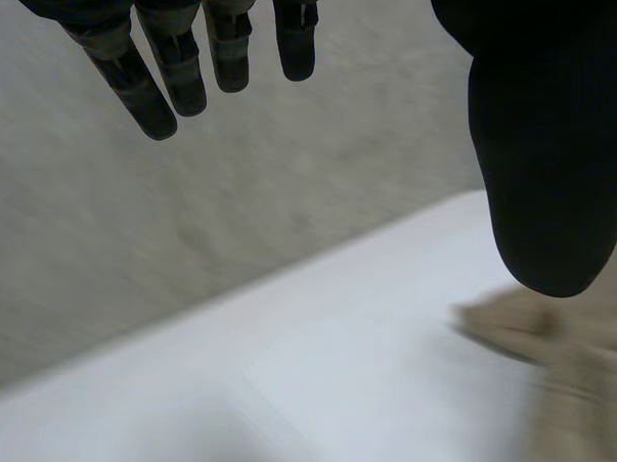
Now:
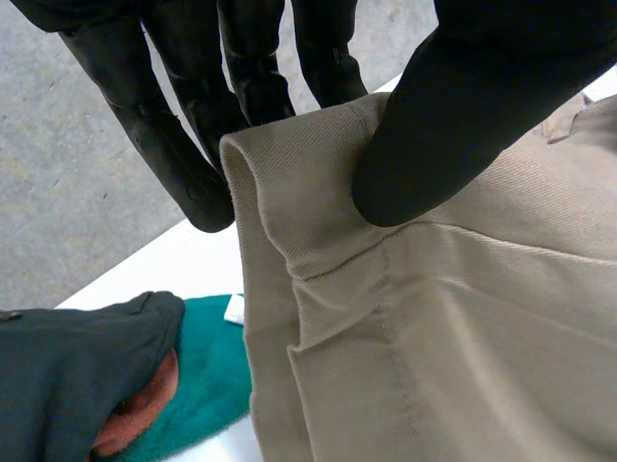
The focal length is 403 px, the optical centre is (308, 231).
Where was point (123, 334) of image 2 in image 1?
out of view
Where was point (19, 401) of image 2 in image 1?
out of view
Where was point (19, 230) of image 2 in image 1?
out of view
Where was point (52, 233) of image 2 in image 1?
out of view
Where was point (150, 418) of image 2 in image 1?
out of view
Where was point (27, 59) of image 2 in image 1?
out of view
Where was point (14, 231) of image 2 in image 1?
out of view
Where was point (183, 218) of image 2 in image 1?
[102, 348]
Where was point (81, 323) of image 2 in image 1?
out of view
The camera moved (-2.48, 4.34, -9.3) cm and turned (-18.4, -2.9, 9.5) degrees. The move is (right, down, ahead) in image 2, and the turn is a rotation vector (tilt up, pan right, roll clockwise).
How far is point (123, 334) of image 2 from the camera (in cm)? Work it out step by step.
Same point in image 1: out of view, so can't triangulate
Depth: about 29.5 cm
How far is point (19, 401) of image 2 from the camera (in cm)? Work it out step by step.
Same point in image 1: out of view, so can't triangulate
Depth: about 22.3 cm
